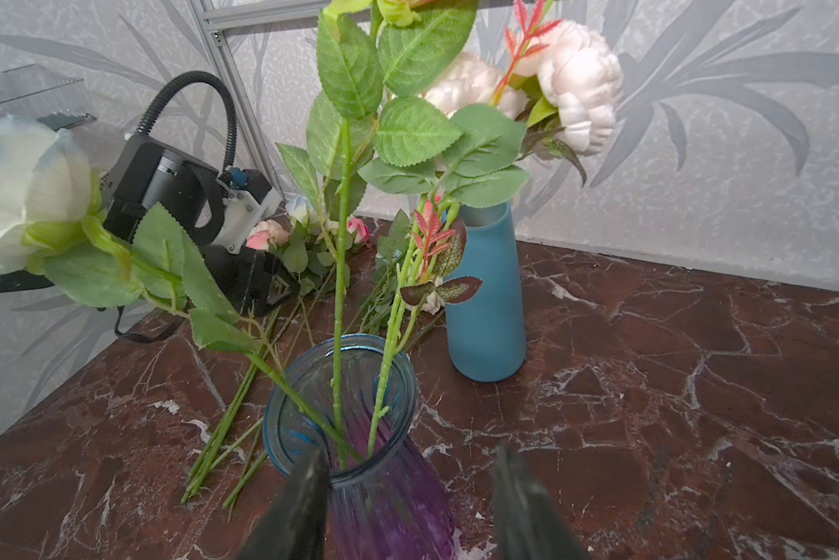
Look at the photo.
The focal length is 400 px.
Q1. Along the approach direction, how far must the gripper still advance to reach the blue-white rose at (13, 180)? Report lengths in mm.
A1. 122

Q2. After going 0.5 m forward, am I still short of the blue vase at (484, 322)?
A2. No.

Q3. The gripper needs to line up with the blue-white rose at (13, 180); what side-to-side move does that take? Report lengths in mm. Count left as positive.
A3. 186

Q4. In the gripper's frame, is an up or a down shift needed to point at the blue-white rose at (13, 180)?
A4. up

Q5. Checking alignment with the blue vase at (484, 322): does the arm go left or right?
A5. right

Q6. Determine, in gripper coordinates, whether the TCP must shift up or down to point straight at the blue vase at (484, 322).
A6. down

